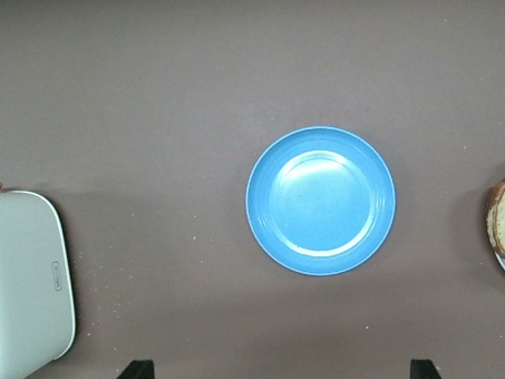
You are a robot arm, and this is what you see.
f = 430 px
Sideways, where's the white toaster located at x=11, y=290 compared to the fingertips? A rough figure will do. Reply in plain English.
The side-to-side move that centers the gripper on the white toaster located at x=11, y=290 is 32cm left.
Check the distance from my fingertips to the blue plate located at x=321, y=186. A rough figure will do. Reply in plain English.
The blue plate located at x=321, y=186 is located 44cm from the end effector's fingertips.
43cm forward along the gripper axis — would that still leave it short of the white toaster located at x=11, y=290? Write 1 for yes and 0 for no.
0
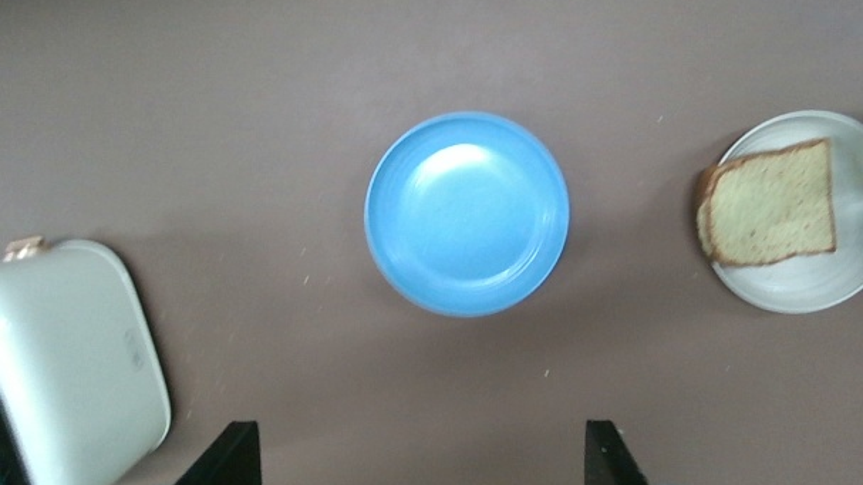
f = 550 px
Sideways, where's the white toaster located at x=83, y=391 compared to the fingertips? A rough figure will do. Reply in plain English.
The side-to-side move that centers the gripper on the white toaster located at x=83, y=391 is 31cm left.
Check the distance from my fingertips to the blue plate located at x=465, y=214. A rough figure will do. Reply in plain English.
The blue plate located at x=465, y=214 is located 40cm from the end effector's fingertips.
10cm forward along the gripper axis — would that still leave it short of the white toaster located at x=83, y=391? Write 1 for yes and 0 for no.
1
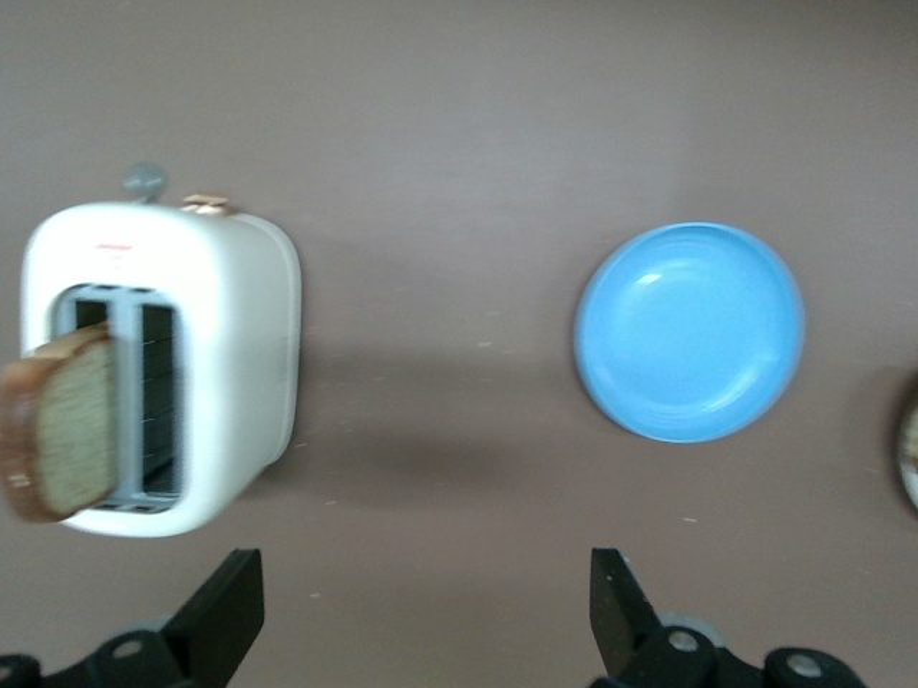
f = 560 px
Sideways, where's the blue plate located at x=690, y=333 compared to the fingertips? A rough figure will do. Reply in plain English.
The side-to-side move that centers the gripper on the blue plate located at x=690, y=333 is 22cm right.
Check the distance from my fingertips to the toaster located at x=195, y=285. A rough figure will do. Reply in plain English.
The toaster located at x=195, y=285 is located 26cm from the end effector's fingertips.
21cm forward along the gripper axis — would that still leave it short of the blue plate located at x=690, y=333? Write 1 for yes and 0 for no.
1
